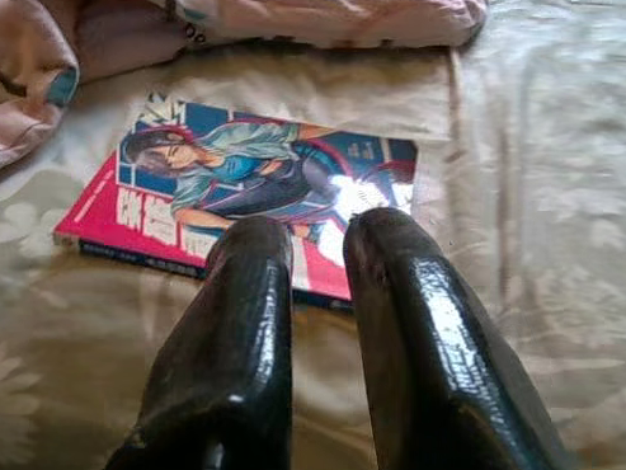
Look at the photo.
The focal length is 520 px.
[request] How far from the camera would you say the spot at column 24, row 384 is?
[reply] around 27.0 cm
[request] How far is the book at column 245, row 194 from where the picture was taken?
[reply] around 33.1 cm
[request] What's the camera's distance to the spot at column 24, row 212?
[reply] around 31.1 cm
